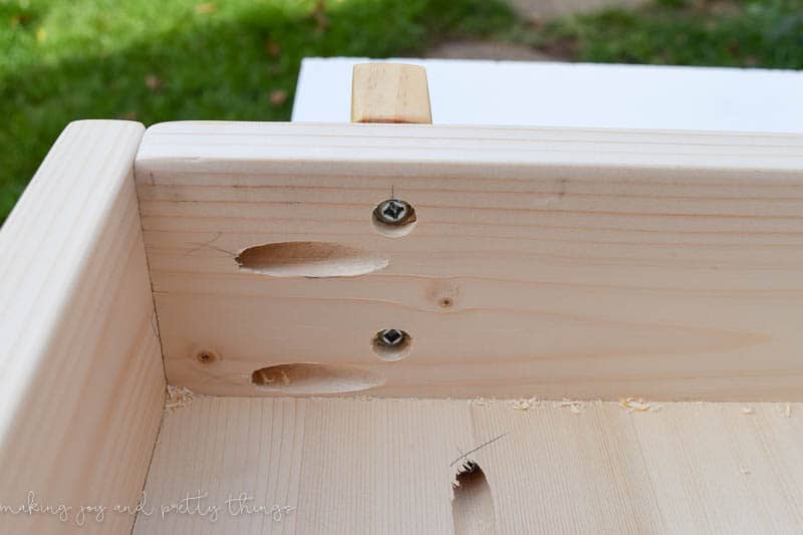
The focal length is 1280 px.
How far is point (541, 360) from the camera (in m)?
0.338
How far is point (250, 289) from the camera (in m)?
0.320
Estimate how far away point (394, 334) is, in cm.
33.5
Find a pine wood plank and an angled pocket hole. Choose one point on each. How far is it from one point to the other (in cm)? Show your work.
Pine wood plank: pixel (389, 93), depth ~ 33.1 cm
Angled pocket hole: pixel (309, 260), depth ~ 31.9 cm
Gap across the image ~ 4.7 cm
Depth gap = 33.1 - 31.9 = 1.2 cm
Distance = sqrt(gap across the image**2 + depth gap**2) = sqrt(4.7**2 + 1.2**2) = 4.9 cm
